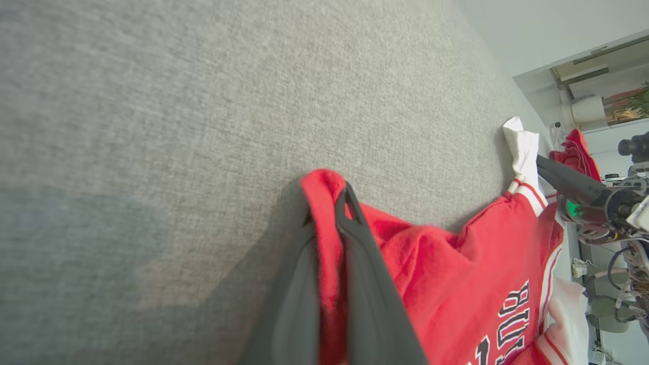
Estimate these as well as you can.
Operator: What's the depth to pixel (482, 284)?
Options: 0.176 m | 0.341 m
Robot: 0.176 m
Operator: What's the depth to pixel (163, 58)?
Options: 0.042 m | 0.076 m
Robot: 0.076 m
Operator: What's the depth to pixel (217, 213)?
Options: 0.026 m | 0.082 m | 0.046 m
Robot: 0.082 m
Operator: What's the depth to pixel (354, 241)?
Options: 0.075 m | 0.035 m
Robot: 0.075 m
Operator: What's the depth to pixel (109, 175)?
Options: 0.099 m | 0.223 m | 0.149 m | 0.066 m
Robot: 0.066 m
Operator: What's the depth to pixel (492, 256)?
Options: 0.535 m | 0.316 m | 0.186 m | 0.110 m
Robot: 0.186 m
